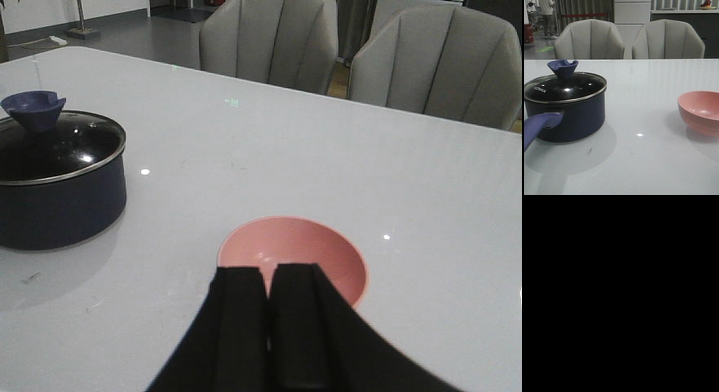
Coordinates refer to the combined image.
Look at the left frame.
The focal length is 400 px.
The camera sees the pot located at (65, 208) at a depth of 40.2 cm.
Pixel (101, 264) appears at a camera distance of 41.5 cm.
From the viewpoint of this photo, the pink bowl located at (326, 249) is 39.9 cm away.
